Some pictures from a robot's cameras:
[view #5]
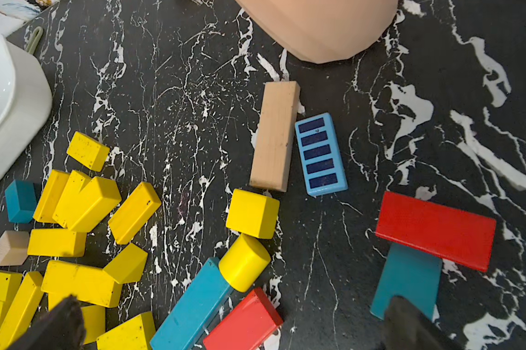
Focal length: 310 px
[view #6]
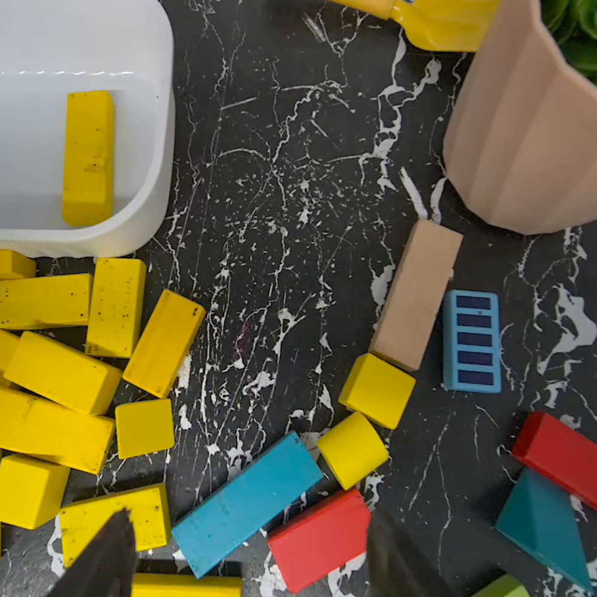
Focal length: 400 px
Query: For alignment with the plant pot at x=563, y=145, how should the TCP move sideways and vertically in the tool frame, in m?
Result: The planar move that aligns the end effector with the plant pot at x=563, y=145 is 0.140 m to the right and 0.067 m up.
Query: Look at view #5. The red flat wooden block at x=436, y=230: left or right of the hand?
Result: To reach the red flat wooden block at x=436, y=230, the hand has to go right.
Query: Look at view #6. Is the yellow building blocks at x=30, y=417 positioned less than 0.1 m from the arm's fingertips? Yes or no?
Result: No.
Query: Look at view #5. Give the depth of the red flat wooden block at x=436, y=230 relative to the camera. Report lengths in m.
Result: The red flat wooden block at x=436, y=230 has a depth from the camera of 0.192 m.
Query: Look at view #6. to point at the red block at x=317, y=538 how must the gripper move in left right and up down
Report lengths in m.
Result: Centering the claw on the red block at x=317, y=538 means moving it 0.036 m to the right and 0.125 m down.
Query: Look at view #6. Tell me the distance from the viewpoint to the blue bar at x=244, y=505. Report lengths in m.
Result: The blue bar at x=244, y=505 is at a depth of 0.232 m.
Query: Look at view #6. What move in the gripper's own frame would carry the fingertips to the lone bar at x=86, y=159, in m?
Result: To bring the fingertips to the lone bar at x=86, y=159, the gripper must move 0.117 m to the left, 0.047 m up and 0.227 m forward.
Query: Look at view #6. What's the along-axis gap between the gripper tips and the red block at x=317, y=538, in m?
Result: Along the tool axis, the red block at x=317, y=538 sits beyond the tool tip by 0.086 m.
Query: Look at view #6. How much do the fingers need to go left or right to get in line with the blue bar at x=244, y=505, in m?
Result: The left/right gap between the gripper fingers and the blue bar at x=244, y=505 measures 0.006 m to the left.
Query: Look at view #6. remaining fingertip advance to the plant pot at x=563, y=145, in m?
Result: Moving straight along its axis, the tool tip reaches the level of the plant pot at x=563, y=145 after 0.131 m.
